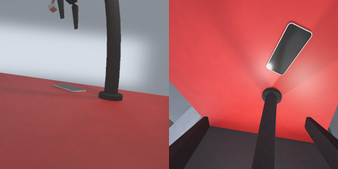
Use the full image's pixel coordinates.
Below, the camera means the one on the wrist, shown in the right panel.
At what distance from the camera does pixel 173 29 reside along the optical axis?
1.163ft

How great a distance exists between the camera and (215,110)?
25.64 inches

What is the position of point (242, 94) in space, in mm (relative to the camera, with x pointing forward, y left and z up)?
(472, 60, -54)

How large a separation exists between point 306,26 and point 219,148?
2.842 ft

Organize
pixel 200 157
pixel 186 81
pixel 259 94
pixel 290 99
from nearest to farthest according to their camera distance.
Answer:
pixel 290 99
pixel 259 94
pixel 186 81
pixel 200 157

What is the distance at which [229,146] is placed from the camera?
659 mm

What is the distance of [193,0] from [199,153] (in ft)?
2.965

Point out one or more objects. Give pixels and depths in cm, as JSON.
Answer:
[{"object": "phone", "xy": [288, 48], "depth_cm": 27.6}]

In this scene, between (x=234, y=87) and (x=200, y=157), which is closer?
(x=234, y=87)

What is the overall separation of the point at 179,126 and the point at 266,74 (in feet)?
7.449

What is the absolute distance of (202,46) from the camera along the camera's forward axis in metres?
0.365

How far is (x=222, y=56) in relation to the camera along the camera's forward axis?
367 millimetres

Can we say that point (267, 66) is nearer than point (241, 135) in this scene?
Yes

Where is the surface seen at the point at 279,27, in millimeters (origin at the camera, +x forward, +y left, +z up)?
(259, -76, 165)

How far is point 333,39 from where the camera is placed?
0.793ft

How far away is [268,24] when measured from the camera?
0.262 meters

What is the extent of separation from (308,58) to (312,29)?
0.080 m

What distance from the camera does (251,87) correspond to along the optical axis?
0.423 m
